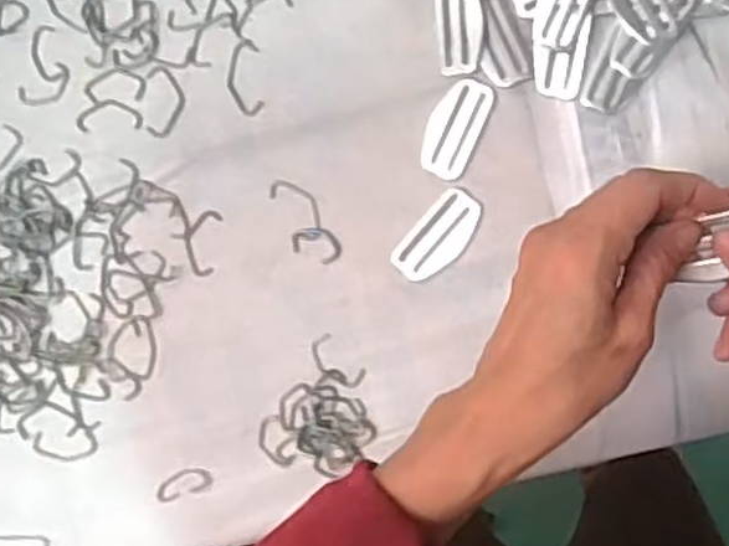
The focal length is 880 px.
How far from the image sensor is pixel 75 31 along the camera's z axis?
1.817ft

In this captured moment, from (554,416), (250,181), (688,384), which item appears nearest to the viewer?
(554,416)

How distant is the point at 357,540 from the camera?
0.335 m

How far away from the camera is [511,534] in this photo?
1274mm

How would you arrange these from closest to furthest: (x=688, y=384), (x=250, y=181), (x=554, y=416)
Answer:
1. (x=554, y=416)
2. (x=688, y=384)
3. (x=250, y=181)

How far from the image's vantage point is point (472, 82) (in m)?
0.499

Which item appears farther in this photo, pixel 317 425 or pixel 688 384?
pixel 317 425

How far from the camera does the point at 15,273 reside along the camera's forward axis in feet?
1.911

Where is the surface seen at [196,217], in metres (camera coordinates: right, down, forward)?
(-0.097, -0.035, 0.551)

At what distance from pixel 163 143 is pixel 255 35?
0.284 feet

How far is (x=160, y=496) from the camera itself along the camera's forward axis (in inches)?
22.54

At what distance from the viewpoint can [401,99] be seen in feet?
1.679

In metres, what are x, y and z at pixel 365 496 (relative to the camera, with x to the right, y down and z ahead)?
(0.003, 0.082, 0.342)

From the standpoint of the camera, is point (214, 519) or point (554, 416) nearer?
point (554, 416)

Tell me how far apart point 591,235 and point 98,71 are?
1.169 ft

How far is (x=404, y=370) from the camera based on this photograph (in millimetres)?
528

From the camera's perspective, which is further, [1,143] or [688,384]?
[1,143]

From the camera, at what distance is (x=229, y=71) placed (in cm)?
53.5

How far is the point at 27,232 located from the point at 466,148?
0.274 metres

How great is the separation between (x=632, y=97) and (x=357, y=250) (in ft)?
0.606

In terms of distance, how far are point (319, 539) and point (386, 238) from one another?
217 mm

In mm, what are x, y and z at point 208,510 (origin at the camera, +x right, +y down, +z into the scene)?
(-89, 139, 567)

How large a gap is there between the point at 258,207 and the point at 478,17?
0.173m
